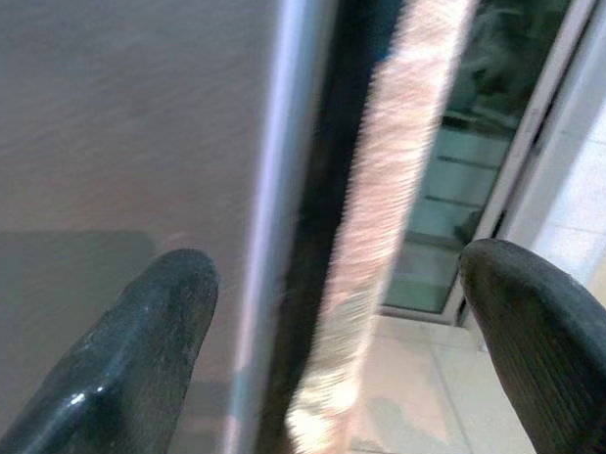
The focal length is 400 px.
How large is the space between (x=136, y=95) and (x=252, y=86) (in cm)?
2.9

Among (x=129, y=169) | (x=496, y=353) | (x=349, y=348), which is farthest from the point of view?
(x=349, y=348)

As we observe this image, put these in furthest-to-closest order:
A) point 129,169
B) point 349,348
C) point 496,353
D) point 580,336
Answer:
point 349,348
point 129,169
point 496,353
point 580,336

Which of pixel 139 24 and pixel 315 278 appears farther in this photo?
pixel 315 278

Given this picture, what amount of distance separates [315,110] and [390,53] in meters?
0.024

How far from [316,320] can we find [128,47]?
3.79 inches

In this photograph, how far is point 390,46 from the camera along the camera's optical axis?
0.325ft

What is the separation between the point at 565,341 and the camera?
0.207ft

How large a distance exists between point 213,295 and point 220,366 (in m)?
0.065

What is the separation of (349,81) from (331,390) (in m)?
0.110

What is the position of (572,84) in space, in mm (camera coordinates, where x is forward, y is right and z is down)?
(1041, 714, -378)

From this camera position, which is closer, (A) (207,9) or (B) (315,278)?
(A) (207,9)

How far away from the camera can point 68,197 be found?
0.114 metres

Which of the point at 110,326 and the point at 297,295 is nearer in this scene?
the point at 110,326

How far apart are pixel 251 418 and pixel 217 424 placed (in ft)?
0.048

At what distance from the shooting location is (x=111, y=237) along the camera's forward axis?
0.397ft

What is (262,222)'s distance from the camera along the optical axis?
4.86 inches

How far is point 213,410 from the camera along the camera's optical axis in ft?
0.532

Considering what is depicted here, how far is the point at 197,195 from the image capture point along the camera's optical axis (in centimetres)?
11.6

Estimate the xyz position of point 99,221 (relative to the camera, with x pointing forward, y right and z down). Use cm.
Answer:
(11.8, -6.0, -0.2)

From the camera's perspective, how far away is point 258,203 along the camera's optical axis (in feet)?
0.393

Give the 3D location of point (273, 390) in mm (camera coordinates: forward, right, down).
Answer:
(154, -11, 63)

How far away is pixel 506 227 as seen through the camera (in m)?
1.246
